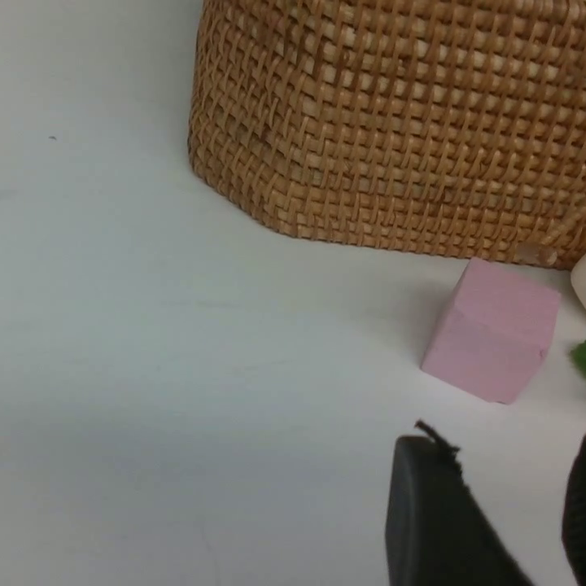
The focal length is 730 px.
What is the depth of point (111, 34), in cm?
41.2
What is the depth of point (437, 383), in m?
0.265
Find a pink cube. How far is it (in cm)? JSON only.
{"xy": [491, 330], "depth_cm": 24.5}
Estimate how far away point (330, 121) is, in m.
0.279
